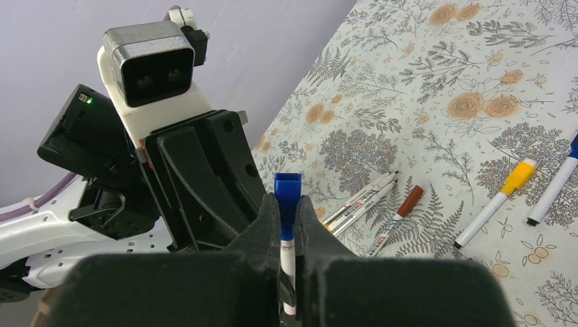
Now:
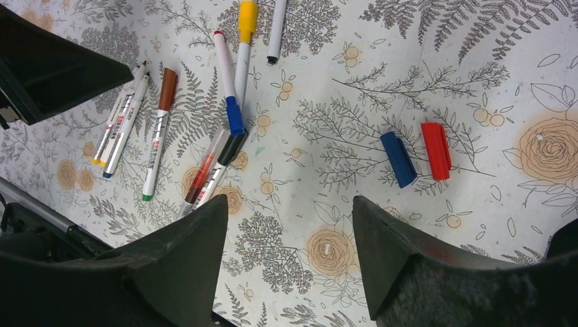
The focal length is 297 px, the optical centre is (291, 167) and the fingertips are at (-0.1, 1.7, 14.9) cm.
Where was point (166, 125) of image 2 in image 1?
[396, 227]
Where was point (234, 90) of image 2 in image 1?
[476, 229]
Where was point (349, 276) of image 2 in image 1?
out of view
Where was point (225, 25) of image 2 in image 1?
[486, 172]
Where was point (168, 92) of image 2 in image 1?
[409, 203]
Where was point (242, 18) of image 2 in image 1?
[514, 175]
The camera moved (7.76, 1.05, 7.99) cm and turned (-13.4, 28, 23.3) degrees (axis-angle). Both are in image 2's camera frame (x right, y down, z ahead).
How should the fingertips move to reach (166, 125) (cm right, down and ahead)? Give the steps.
Match in image 1: (396, 227)
Lens distortion: small
With the camera's turn undone = (396, 227) rotated by (13.4, -28, -23.3) degrees = (250, 141)
Disparity in x = 250 - 166 = 84 px
Pixels from centre = 250 - 291 = -41 px
Depth = (focal length × move right - pixels from centre × move ahead) / disparity = (297 × 7.76 - (-41) × 7.99) / 84 = (2304.72 - (-327.59)) / 84 = 2632.31 / 84 = 31.3 cm
Right of the camera = (x - centre x) × depth / focal length = (166 - 291) × 31.3 / 297 = -13.2 cm
Down from the camera = (y - centre y) × depth / focal length = (125 - 167) × 31.3 / 297 = -4.4 cm
Offset = (right, down, depth) - fingertips = (-13.2, -4.4, 31.3) - (-0.1, 1.7, 14.9) = (-13.1, -6.1, 16.4) cm
Would closing now pinch that exact spot? no
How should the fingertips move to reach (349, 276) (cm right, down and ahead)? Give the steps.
Match in image 1: out of view, so can't triangulate
Estimated depth ≈ 24.1 cm
Right of the camera = (x - centre x) × depth / focal length = (349 - 291) × 24.1 / 297 = 4.7 cm
Down from the camera = (y - centre y) × depth / focal length = (276 - 167) × 24.1 / 297 = 8.8 cm
Offset = (right, down, depth) - fingertips = (4.7, 8.8, 24.1) - (-0.1, 1.7, 14.9) = (4.8, 7.1, 9.2) cm
Would closing now pinch that exact spot? no
